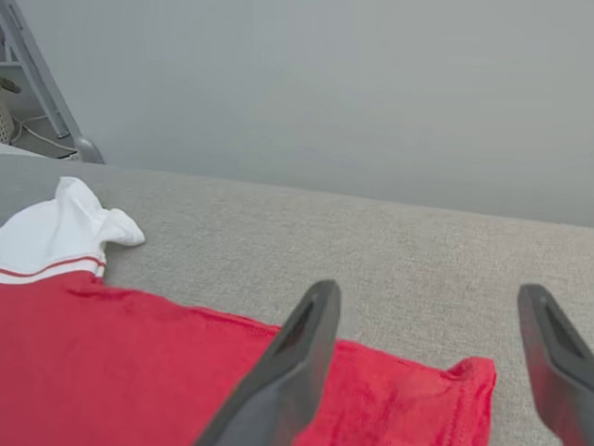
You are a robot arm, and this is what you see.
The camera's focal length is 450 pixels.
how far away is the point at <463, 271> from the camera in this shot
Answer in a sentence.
From the viewpoint of this photo, the point at <463, 271> is 30.9 centimeters away.
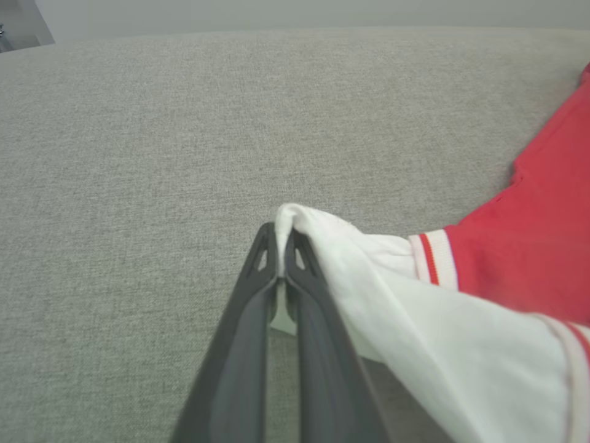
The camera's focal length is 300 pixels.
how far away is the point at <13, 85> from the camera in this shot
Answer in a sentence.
From the viewpoint of this photo, the point at <13, 85> is 22.0 centimeters away.
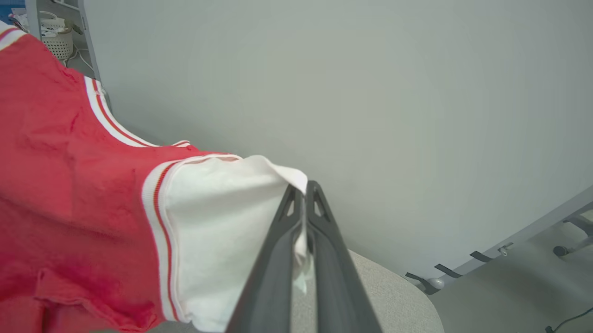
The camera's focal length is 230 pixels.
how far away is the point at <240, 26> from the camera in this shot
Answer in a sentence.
From the viewpoint of this photo, the point at <240, 26> is 44.4 centimeters away.
